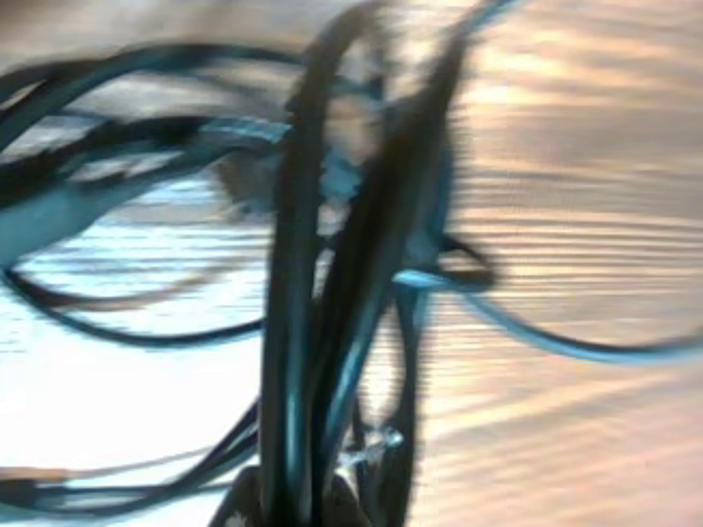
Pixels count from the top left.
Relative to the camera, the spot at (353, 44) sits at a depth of 19 cm.
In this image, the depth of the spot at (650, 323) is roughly 28 cm.
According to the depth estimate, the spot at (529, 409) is 28 cm from the camera.
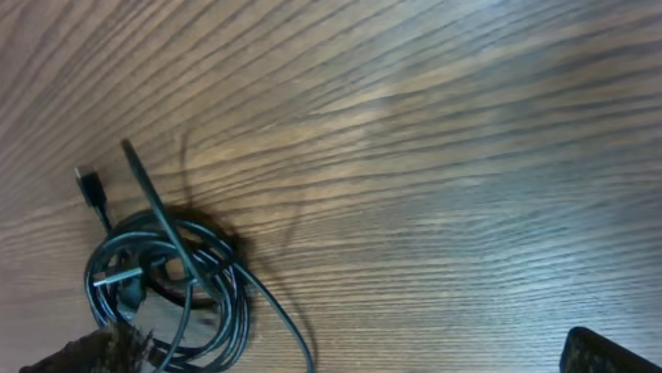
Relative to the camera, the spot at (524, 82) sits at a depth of 17 cm.
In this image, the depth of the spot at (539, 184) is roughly 18 cm.
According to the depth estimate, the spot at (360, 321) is 25 cm from the camera.
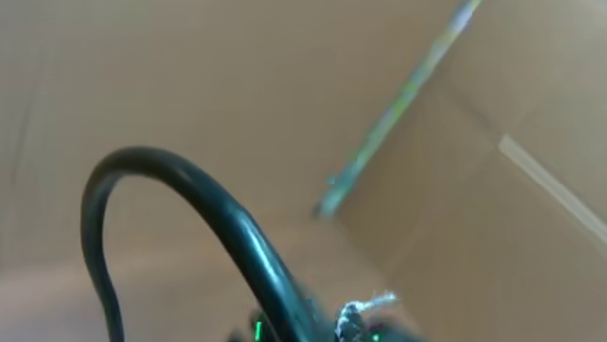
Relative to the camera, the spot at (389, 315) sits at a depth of 104 cm.
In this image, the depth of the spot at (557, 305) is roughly 85 cm.
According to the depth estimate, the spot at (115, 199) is 75 cm from the camera.
